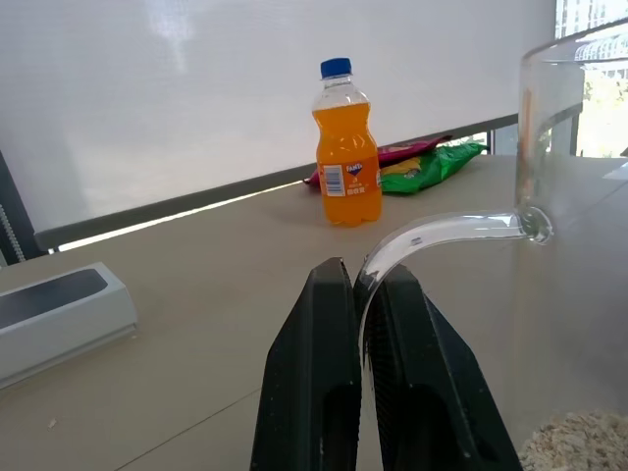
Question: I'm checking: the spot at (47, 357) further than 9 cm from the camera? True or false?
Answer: True.

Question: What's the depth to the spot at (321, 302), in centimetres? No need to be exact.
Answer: 7 cm.

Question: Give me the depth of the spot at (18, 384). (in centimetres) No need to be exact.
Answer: 22 cm.

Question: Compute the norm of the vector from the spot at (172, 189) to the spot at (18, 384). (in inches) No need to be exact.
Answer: 19 in.

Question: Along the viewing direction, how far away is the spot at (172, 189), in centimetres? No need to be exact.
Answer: 67 cm.

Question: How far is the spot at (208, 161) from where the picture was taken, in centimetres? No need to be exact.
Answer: 69 cm.

